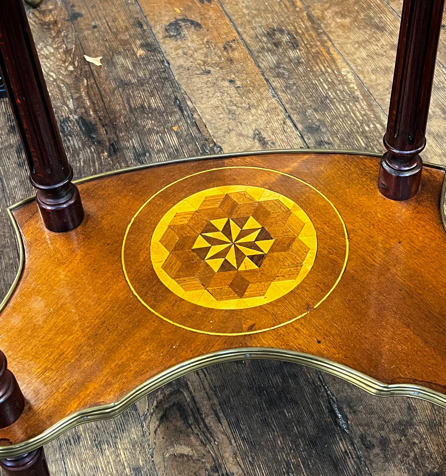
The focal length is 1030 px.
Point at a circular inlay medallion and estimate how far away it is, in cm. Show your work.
Position in the image: (234, 251)
Edges: (122, 256), (346, 243)
Size in the image = √((346 - 122)² + (256 - 243)²) = 224 px
Real size ≈ 18.0 cm
Depth = focal length × real size / size in the image = 1030 × 18.0 / 224 = 82.8 cm
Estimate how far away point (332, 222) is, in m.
0.84
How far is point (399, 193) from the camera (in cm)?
84.4
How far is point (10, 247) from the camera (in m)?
1.03
